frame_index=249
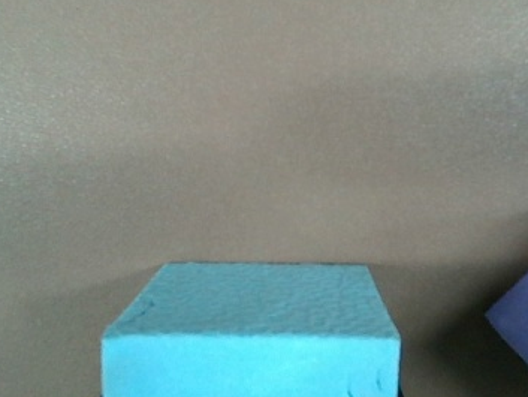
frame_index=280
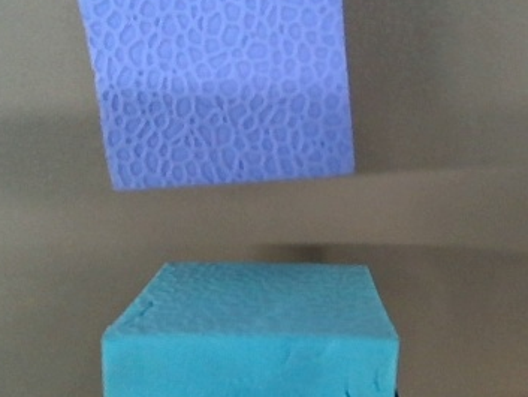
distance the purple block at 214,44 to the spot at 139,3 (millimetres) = 18
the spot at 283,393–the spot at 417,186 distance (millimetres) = 102
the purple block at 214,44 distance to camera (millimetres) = 127
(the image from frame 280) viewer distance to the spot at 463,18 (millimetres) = 175
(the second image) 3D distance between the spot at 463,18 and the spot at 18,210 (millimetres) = 167
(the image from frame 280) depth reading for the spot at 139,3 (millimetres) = 126
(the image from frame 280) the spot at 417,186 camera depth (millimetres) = 195
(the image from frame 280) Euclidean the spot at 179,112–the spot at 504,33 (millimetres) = 109
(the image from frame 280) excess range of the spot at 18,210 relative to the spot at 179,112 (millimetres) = 82
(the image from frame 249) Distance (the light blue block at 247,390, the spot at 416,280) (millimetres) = 72
